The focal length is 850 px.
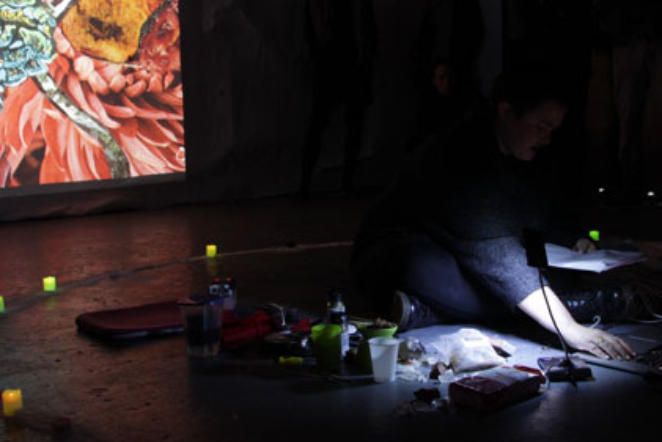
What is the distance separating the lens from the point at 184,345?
276cm

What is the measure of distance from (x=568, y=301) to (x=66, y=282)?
2.16 m

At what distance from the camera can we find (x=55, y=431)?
199 centimetres

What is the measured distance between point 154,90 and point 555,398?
191 inches

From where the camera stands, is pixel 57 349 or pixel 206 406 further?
pixel 57 349

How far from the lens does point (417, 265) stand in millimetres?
2686

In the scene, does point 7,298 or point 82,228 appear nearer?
point 7,298

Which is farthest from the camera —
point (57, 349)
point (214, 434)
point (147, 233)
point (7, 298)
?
point (147, 233)

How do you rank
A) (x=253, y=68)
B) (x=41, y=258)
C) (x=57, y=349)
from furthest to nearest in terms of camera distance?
(x=253, y=68), (x=41, y=258), (x=57, y=349)

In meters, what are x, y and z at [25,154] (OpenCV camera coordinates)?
(-2.04, -0.44, 5.72)

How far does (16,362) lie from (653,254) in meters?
2.65

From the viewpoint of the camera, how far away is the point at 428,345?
2.57m

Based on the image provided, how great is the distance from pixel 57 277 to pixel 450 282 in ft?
6.50

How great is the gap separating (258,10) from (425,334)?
15.8 feet

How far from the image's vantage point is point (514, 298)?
2.43 metres

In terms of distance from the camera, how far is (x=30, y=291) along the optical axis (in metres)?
3.58

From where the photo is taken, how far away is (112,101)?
19.9ft

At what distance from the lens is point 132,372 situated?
2470mm

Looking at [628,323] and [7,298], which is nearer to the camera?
[628,323]

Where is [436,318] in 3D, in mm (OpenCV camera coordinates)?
(350, 323, 2817)

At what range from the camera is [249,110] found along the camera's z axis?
7.02 m

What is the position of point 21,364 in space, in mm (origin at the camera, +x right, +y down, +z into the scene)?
(-927, 428, 2576)

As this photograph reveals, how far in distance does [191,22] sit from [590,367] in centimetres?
497
